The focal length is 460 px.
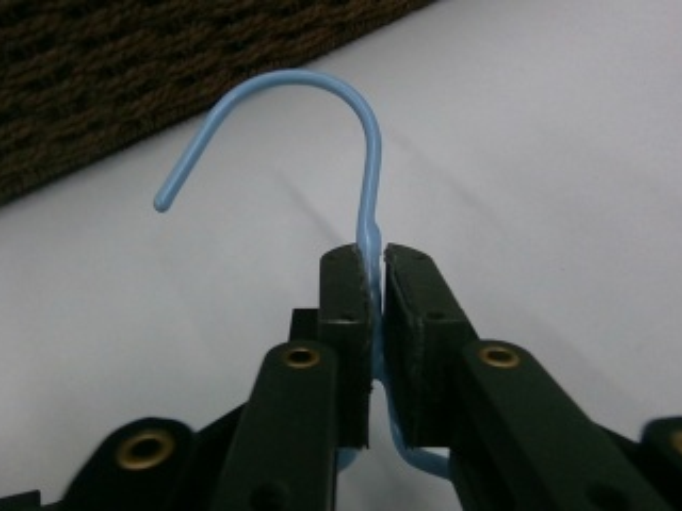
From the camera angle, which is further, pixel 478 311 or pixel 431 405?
pixel 478 311

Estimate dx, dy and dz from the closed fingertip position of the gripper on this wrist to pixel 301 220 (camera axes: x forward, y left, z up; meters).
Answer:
(0.064, 0.022, 0.020)

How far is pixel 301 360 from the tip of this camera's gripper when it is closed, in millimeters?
45

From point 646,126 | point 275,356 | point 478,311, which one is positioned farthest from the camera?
point 646,126

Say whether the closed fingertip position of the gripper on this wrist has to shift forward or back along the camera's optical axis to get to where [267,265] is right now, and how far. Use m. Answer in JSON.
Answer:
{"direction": "forward", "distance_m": 0.054}

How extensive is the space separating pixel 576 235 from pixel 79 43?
0.19m

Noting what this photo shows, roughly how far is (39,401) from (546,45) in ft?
0.84

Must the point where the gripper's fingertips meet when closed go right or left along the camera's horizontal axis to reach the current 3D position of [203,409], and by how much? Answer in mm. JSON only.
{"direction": "left", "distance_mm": 48}

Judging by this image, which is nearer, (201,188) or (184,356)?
(184,356)

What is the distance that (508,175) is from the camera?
18.0 centimetres

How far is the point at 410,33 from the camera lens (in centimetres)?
23.9

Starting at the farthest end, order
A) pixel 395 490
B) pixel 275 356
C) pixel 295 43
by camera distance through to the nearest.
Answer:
pixel 295 43
pixel 395 490
pixel 275 356

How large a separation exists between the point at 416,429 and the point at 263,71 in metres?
0.19

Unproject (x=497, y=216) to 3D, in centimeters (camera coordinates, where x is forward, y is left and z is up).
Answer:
(16.9, -5.7, 1.4)

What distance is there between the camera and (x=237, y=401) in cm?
13.8

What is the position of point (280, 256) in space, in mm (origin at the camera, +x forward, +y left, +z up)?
(168, 22, 0)

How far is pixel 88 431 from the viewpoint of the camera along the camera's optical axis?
0.454 ft

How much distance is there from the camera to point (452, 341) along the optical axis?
0.07m

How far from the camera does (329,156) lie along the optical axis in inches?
7.65

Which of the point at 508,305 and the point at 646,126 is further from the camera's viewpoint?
the point at 646,126

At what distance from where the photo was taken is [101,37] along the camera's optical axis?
168mm

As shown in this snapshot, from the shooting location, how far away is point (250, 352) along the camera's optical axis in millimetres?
148

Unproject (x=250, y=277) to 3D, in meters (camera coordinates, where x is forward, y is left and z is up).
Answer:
(0.164, 0.032, -0.008)

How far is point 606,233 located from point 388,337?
0.367ft

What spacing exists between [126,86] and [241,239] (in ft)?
0.26

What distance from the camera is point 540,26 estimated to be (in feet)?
0.76

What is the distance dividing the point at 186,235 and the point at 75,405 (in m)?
0.07
